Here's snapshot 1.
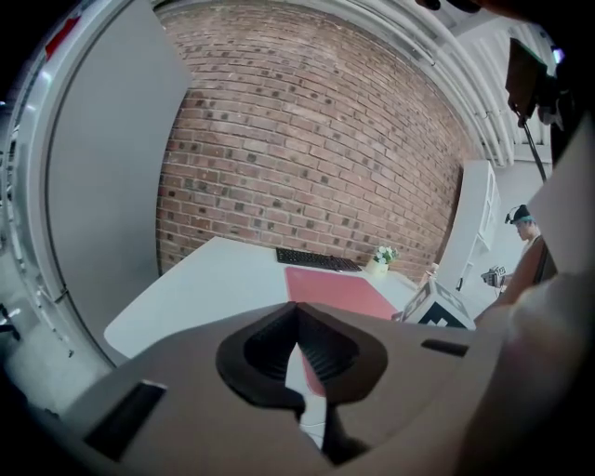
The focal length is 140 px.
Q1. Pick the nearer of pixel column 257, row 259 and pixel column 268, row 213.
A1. pixel column 257, row 259

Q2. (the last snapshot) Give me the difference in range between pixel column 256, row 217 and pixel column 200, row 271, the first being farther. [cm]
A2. Just about 29.8 cm.

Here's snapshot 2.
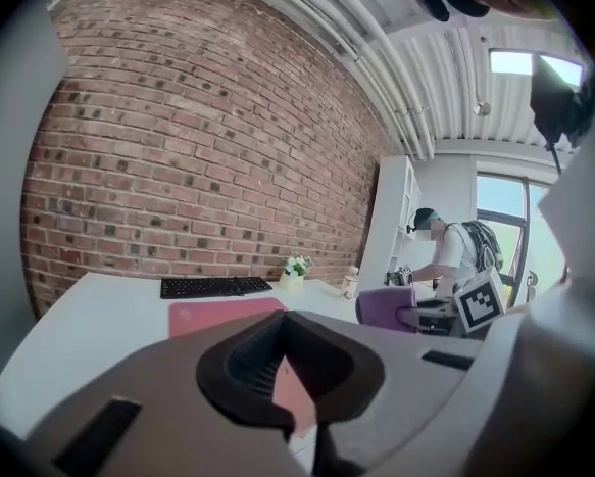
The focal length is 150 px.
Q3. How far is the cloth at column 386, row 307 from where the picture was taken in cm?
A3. Estimated at 28.9 cm.

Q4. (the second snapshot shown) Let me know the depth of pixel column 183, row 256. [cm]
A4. Its depth is about 51.5 cm.

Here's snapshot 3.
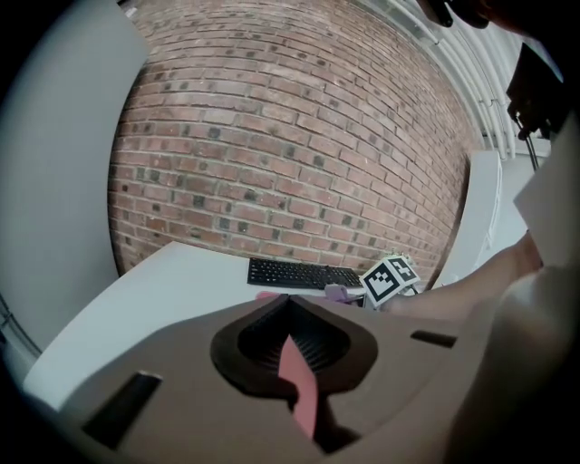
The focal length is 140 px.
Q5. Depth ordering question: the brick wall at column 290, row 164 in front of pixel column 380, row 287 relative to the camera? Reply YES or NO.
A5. NO

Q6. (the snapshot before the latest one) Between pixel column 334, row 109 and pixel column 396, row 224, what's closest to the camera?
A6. The nearer one is pixel column 334, row 109.

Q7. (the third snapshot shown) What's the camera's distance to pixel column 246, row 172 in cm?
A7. The camera is 41.1 cm from pixel column 246, row 172.

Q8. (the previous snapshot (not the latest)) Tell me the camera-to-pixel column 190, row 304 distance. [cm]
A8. The depth is 39.4 cm.

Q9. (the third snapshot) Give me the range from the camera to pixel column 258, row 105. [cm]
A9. Pixel column 258, row 105 sits about 34.8 cm away.

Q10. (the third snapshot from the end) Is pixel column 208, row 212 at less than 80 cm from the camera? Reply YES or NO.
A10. YES

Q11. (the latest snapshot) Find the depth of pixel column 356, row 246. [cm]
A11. 57.3 cm or so.

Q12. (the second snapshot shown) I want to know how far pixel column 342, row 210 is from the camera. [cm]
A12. Roughly 114.9 cm.

